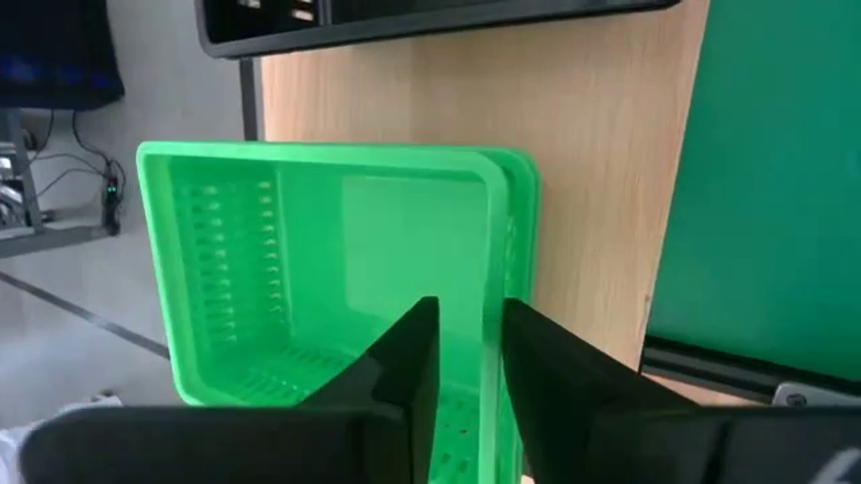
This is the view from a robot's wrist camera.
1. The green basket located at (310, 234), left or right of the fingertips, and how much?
7.1 centimetres to the left.
